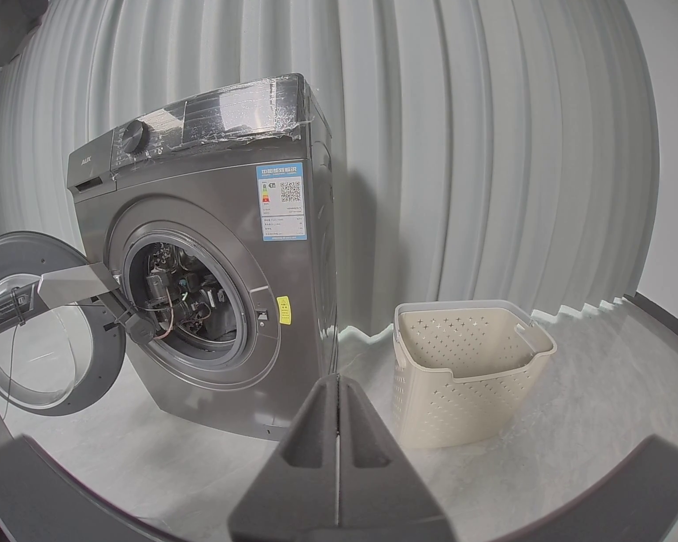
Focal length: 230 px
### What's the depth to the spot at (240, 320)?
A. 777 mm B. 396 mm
B.

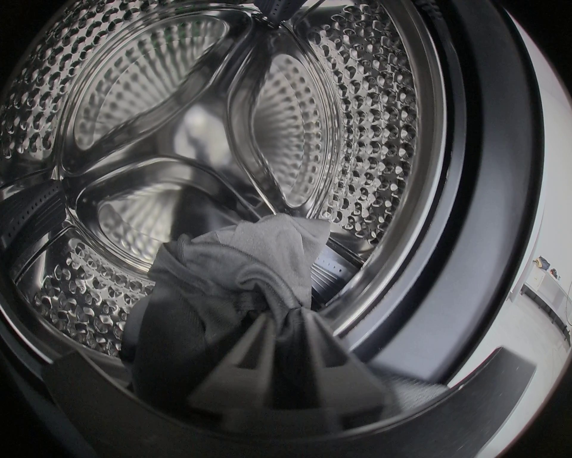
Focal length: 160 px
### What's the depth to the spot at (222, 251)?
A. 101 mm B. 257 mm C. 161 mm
A.

